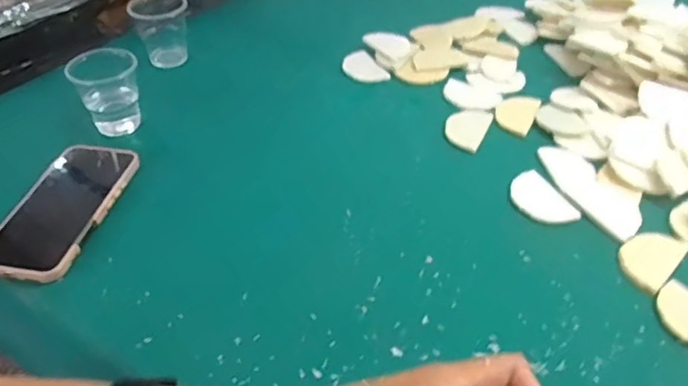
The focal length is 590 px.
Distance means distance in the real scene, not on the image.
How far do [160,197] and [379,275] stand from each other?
9.33 inches

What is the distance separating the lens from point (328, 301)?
0.47 meters

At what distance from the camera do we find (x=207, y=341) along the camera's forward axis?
437mm

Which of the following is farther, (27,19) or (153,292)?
(27,19)

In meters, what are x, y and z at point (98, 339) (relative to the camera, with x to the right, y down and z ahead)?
(-0.187, 0.112, 0.448)

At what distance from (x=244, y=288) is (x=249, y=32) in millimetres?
455

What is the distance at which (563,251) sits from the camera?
0.50 metres

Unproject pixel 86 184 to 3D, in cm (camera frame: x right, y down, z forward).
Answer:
(-23.9, -0.8, 54.6)

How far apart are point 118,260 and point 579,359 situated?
0.37 meters

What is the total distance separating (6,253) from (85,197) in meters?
0.08

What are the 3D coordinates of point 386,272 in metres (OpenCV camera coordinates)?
(0.035, 0.066, 0.489)

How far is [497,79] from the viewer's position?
2.289ft

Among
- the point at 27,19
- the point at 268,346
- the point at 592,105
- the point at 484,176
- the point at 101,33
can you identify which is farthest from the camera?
the point at 101,33

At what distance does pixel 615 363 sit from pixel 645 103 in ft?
1.02

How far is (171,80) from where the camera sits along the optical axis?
729 millimetres

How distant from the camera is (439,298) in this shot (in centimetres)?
46.8

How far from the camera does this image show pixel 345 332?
44.2 centimetres

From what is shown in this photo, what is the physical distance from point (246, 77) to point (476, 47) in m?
0.29

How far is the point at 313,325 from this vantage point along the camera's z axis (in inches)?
17.70

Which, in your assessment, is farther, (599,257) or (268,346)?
(599,257)

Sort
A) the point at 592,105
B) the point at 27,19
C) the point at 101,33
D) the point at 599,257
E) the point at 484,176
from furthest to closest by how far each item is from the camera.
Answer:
1. the point at 101,33
2. the point at 27,19
3. the point at 592,105
4. the point at 484,176
5. the point at 599,257

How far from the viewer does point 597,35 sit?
69.6 centimetres
